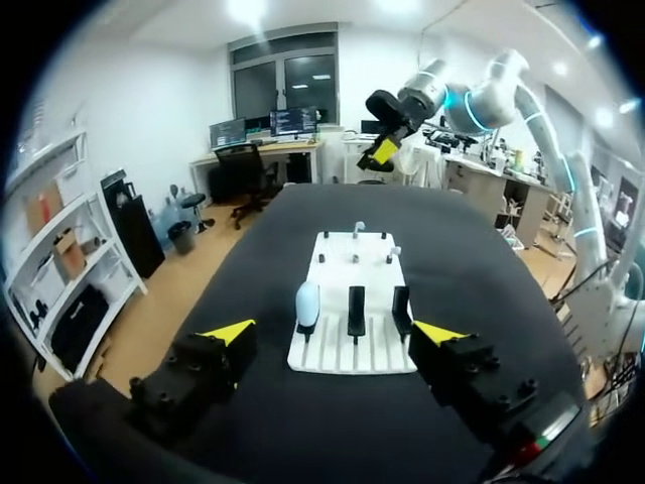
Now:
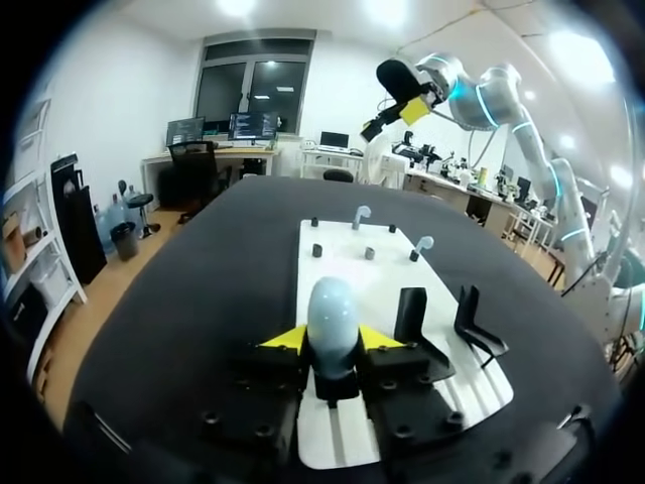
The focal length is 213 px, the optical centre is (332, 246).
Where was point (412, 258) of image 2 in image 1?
[387, 261]
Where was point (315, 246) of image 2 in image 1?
[320, 255]
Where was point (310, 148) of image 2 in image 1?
[351, 138]
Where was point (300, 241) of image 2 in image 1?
[314, 250]
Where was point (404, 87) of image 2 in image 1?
[389, 116]
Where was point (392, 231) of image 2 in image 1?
[383, 237]
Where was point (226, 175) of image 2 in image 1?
[273, 171]
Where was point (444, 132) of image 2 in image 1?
hidden
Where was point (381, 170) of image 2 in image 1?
[414, 161]
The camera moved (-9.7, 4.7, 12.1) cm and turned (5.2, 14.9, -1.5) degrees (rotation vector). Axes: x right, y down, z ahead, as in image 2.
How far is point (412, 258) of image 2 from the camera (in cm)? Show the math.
Same point in image 1: (387, 261)
Lens distortion: small
Without the rotation = (387, 261) rotated by (-5.2, -14.9, 1.5) degrees = (330, 281)
Disparity in x = 330 − 412 = -82 px
Pixels from centre = 330 − 332 = -2 px
Depth = (focal length × move right − pixels from centre × move ahead) / disparity = (213 × (-9.7) − (-2) × 12.1) / (-82) = (-2066.1 − (-24.2)) / (-82) = -2041.9 / (-82) = 24.9 cm
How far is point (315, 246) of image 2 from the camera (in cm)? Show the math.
Same point in image 1: (320, 255)
Lens distortion: small
Without the rotation = (320, 255) rotated by (-5.2, -14.9, 1.5) degrees = (261, 274)
Disparity in x = 261 − 315 = -54 px
Pixels from centre = 261 − 332 = -71 px
Depth = (focal length × move right − pixels from centre × move ahead) / disparity = (213 × (-9.7) − (-71) × 12.1) / (-54) = (-2066.1 − (-859.1)) / (-54) = -1207 / (-54) = 22.4 cm
